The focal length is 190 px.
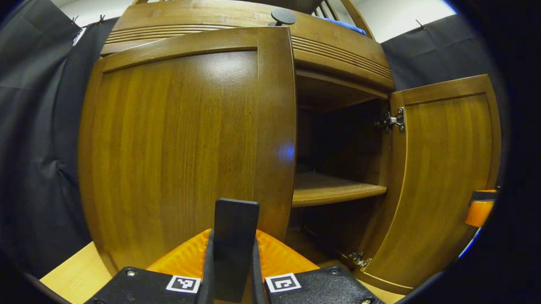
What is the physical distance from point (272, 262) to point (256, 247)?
0.074 feet

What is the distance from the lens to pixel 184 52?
0.523 ft

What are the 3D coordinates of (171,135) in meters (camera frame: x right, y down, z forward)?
(-0.100, -0.019, 0.166)

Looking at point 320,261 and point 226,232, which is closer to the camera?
point 226,232

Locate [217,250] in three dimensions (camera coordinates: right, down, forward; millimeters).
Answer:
(-36, 87, 118)

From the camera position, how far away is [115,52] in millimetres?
163

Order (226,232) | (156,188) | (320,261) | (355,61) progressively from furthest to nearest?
1. (320,261)
2. (355,61)
3. (156,188)
4. (226,232)

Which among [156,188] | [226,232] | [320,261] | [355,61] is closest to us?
[226,232]

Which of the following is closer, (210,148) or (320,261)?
(210,148)

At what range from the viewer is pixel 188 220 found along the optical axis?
165mm

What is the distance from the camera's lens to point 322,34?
269mm

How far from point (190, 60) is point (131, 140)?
0.408ft

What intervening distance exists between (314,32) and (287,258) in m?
0.366

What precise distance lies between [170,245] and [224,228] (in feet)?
0.348

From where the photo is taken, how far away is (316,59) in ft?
0.858

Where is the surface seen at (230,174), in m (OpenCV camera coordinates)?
(-0.036, 0.024, 0.167)

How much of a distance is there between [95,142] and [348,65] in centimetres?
43.3

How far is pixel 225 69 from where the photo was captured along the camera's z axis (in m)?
0.164

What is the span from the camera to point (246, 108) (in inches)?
6.51

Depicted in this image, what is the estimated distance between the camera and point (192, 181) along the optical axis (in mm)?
168

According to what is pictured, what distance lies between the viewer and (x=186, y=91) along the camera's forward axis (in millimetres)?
164

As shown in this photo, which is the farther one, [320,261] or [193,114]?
[320,261]

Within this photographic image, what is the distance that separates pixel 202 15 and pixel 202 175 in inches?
11.37
